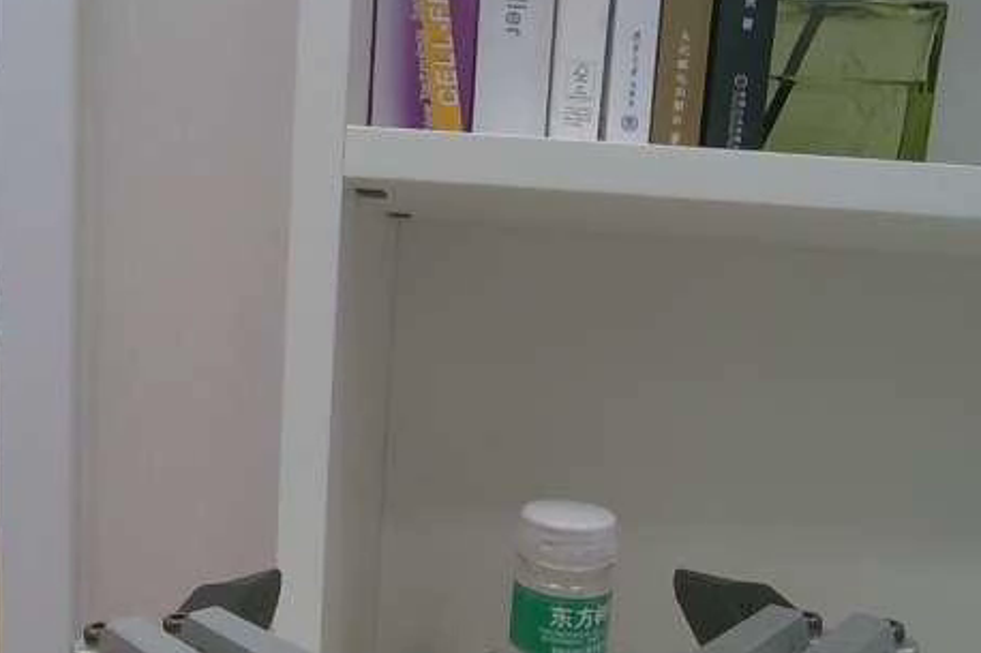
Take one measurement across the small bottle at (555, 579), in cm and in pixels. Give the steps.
Real size ≈ 3.8 cm
Edges: (516, 576), (612, 585)
Apparent size = sqrt((612 - 516)^2 + (585 - 576)^2) = 96 px
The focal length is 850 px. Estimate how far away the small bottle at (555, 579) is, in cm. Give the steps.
Distance from the camera = focal length * real size / apparent size = 850 * 3.8 / 96 = 33.6 cm
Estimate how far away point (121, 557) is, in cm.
58.1
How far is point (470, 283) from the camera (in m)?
0.534
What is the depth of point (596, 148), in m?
0.288
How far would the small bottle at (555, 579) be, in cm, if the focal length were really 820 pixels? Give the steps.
Distance from the camera = focal length * real size / apparent size = 820 * 3.8 / 96 = 32.5 cm
